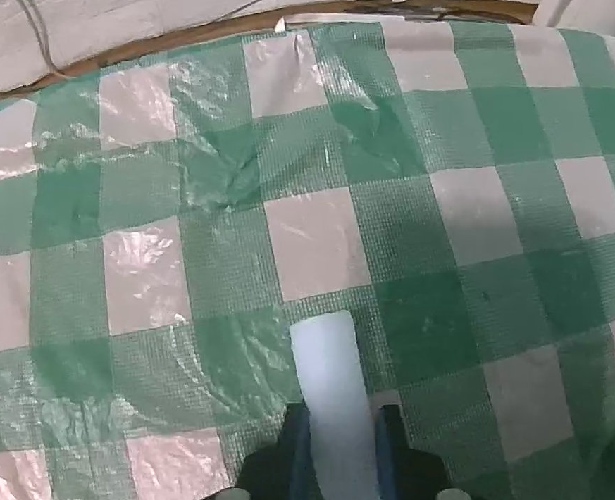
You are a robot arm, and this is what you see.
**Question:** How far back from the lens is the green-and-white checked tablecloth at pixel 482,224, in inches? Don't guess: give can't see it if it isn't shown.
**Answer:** About 5.8 in from the camera.

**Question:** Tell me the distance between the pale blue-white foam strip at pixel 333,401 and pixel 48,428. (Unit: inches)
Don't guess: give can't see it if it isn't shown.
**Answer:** Straight line: 3.7 in.

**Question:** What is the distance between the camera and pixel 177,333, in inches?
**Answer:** The camera is 5.1 in from pixel 177,333.

